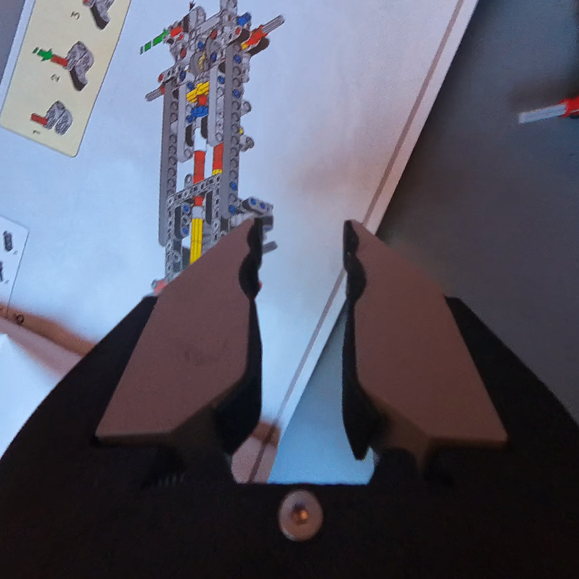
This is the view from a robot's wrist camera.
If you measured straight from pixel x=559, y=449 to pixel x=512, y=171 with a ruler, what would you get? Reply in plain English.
Somewhere around 0.134 meters.
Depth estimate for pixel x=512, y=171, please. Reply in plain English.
I'd estimate 0.156 meters.
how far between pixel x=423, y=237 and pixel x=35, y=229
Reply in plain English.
They're about 0.192 meters apart.
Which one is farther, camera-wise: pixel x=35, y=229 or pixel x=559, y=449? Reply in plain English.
That would be pixel x=35, y=229.
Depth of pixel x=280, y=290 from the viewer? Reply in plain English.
The depth is 0.180 meters.
